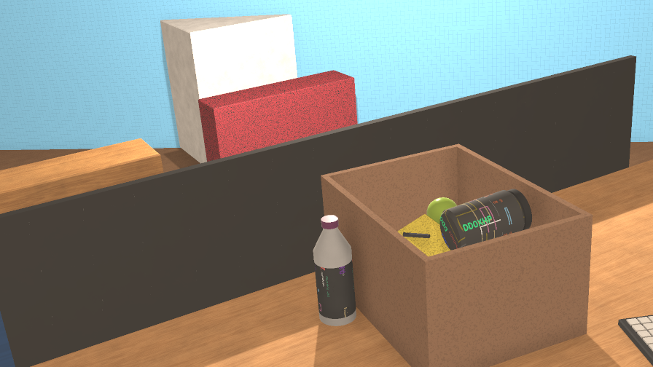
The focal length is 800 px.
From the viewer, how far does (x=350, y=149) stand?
1.813 meters

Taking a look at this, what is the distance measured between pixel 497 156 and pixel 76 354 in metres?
1.131

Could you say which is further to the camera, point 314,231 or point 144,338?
point 314,231

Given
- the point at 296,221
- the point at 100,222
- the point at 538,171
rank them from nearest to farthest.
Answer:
the point at 100,222, the point at 296,221, the point at 538,171

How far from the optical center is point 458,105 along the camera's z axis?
6.313ft

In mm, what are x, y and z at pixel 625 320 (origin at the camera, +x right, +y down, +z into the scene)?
(502, 231, 1351)

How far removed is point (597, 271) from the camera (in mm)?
1535

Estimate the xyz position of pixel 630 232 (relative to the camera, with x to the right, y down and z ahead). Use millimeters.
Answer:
(633, 102, 1673)

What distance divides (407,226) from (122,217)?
1.881 feet

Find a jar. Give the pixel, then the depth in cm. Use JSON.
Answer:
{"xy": [485, 218], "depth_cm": 132.0}

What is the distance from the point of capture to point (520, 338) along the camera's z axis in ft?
4.243

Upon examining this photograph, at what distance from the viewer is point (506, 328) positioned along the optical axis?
1.273m

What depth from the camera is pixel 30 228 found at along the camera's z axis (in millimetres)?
1516

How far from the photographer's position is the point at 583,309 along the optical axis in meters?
1.328

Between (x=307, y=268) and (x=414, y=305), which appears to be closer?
(x=414, y=305)

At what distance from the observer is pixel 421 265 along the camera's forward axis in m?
1.181

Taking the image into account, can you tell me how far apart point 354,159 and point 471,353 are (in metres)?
0.669

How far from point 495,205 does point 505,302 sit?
0.553ft

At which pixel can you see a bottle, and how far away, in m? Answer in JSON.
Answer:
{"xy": [334, 275], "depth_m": 1.393}
